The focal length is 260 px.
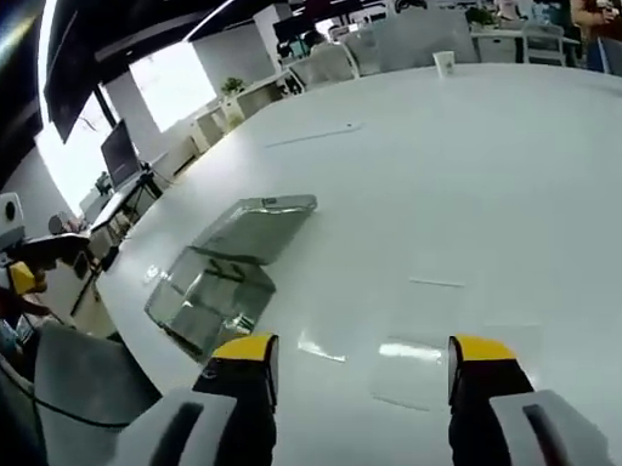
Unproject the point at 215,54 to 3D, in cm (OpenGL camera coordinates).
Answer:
(-236.5, 396.1, -449.4)

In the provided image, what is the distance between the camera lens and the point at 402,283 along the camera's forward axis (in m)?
0.217

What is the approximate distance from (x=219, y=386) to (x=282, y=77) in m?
4.306

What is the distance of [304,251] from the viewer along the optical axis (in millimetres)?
305

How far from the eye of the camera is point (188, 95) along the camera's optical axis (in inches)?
170.22

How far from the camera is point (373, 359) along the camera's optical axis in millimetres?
179

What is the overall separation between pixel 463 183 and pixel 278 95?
15.840 ft

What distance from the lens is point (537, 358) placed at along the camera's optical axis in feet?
0.368

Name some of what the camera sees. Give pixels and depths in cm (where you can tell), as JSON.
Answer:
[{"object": "faint clear flat sheet", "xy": [431, 371]}, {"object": "fixture", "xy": [219, 274], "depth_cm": 33.9}]

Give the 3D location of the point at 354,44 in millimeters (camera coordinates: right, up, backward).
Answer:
(261, 1414, -1523)

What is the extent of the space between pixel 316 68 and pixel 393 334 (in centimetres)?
235.8

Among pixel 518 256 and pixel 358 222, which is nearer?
pixel 518 256

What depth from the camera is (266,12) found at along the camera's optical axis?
4.557 m

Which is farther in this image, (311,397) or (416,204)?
(416,204)

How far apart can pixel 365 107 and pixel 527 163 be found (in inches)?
18.38

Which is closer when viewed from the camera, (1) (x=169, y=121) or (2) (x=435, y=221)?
(2) (x=435, y=221)

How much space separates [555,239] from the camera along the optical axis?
159 mm

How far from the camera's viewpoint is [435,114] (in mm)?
434
